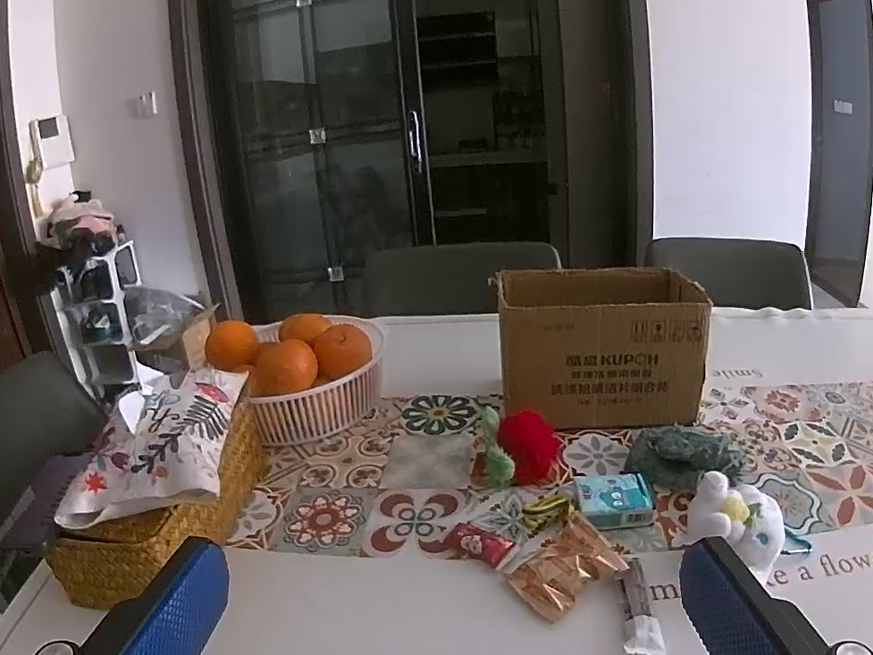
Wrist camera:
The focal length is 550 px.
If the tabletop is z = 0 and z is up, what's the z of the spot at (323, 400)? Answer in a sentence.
It's 56mm up.

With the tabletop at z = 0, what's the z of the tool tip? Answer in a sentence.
I'd estimate 265mm.

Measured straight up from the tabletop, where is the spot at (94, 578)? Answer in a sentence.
It's 46mm up.

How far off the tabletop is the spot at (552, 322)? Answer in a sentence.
It's 139mm up.

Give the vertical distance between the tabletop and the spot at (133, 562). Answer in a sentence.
Its height is 71mm.

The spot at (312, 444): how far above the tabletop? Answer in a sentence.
Its height is 0mm.

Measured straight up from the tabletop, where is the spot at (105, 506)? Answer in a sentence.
Its height is 121mm.

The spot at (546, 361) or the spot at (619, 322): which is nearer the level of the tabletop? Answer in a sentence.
The spot at (546, 361) is lower.

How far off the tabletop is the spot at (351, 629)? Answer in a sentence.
Its height is 0mm.

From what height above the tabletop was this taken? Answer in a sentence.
The camera is at 358mm.

